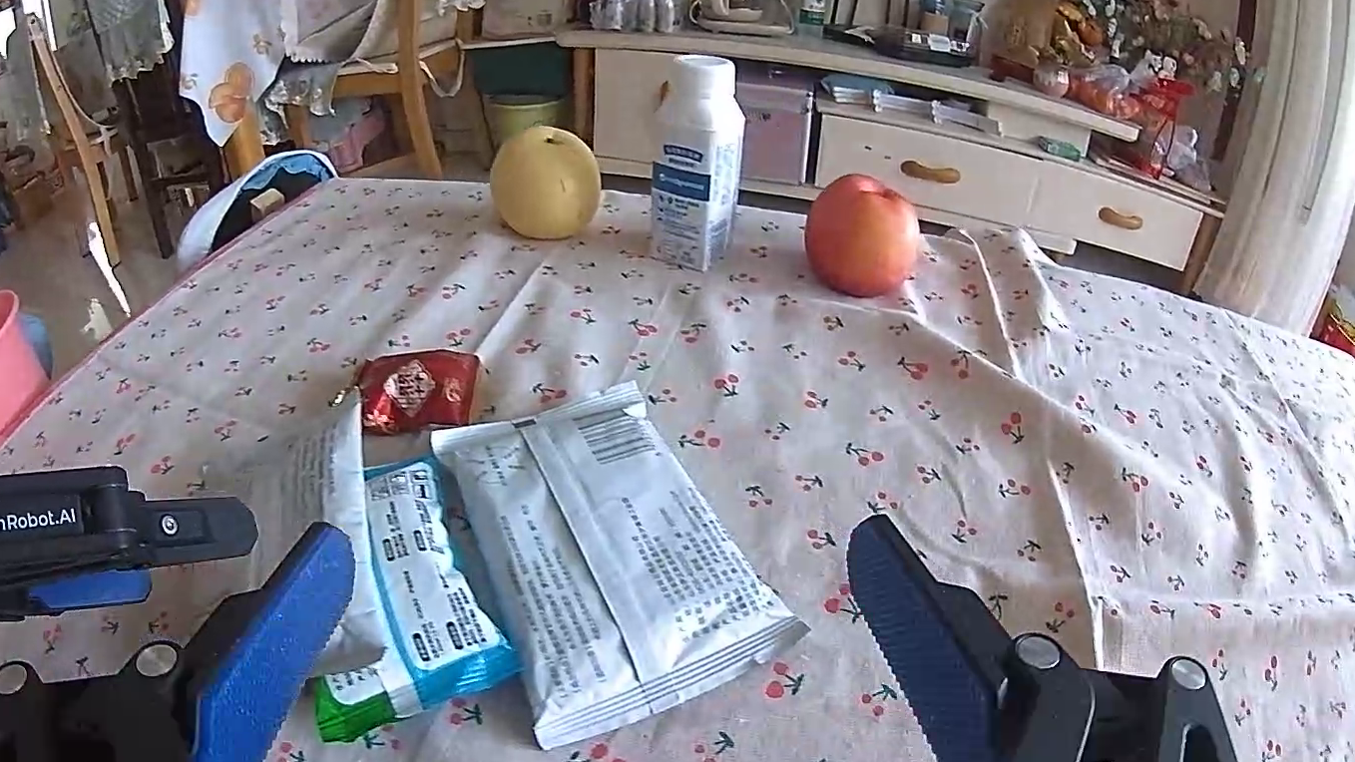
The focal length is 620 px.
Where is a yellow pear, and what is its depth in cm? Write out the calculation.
Location: (545, 182)
Opposite edges: (489, 183), (601, 183)
Span in the image = 601 - 489 = 112 px
True span ≈ 8.0 cm
Distance = focal length × true span / span in the image = 620 × 8.0 / 112 = 44.3 cm
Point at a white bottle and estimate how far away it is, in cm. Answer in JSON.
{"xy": [693, 163], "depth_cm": 35.8}
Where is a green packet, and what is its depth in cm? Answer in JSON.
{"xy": [346, 713], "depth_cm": 16.3}
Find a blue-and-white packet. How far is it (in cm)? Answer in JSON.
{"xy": [428, 593], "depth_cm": 18.8}
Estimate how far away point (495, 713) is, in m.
0.18
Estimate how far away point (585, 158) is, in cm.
41.6
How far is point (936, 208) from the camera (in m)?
1.28
